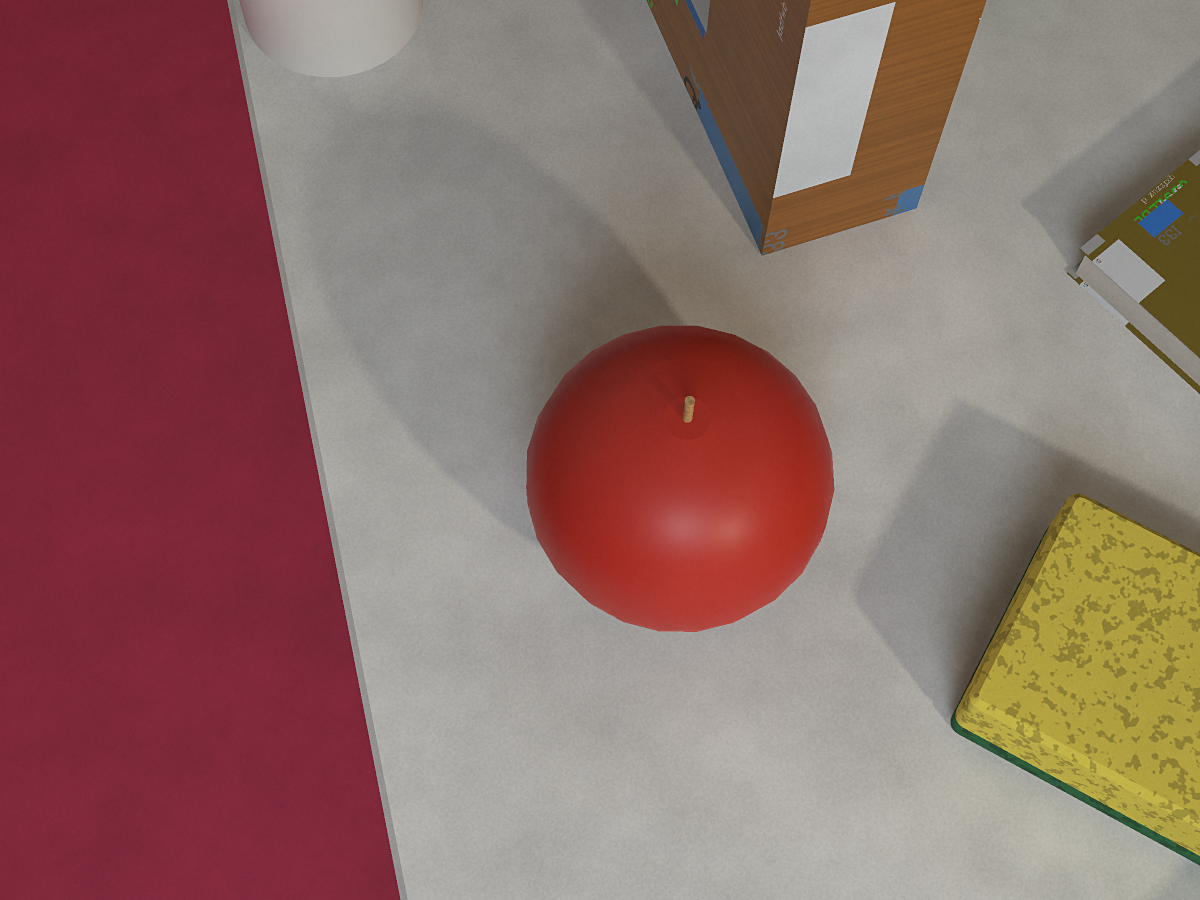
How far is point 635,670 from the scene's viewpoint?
0.49 m

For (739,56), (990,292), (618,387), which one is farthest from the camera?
(990,292)

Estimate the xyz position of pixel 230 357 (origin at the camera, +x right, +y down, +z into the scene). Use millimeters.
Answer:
(-257, -64, 1199)

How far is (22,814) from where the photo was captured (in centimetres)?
106.8

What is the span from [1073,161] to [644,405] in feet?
0.67

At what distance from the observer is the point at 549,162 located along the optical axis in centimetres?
55.5

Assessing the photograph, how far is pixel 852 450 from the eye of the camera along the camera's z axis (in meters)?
0.52

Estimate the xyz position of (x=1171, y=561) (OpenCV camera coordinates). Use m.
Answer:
(0.156, 0.030, 0.471)

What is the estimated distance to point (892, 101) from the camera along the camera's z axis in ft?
1.59

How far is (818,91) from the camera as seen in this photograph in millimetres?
466

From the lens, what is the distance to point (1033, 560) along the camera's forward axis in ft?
1.59

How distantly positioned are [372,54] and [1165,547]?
0.29 meters

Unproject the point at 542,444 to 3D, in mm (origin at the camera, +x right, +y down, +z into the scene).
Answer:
(-15, -1, 451)

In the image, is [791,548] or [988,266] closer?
[791,548]

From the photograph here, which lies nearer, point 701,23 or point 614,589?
point 614,589

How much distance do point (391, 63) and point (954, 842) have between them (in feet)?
1.00

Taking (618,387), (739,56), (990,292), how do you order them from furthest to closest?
(990,292)
(739,56)
(618,387)

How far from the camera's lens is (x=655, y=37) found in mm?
575

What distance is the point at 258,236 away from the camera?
123.9cm

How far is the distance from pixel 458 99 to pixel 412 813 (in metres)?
0.23

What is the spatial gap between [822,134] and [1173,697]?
0.18m

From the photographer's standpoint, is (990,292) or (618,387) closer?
(618,387)

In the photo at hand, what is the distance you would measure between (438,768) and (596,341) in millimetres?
139
